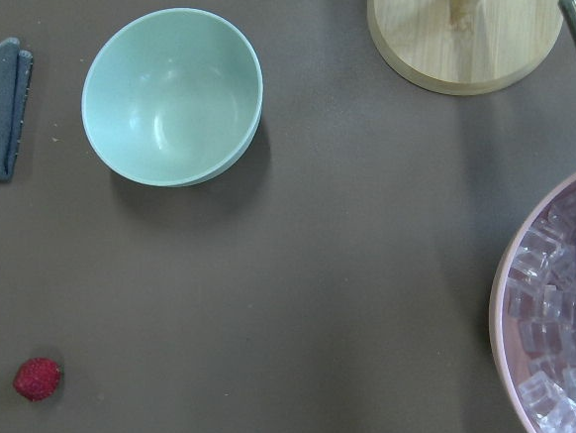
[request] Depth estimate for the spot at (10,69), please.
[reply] 397 millimeters
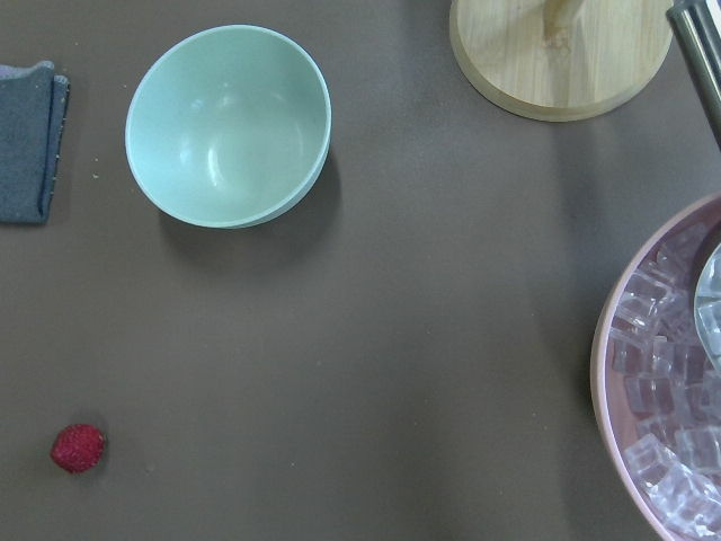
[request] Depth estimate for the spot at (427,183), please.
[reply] 362 millimeters
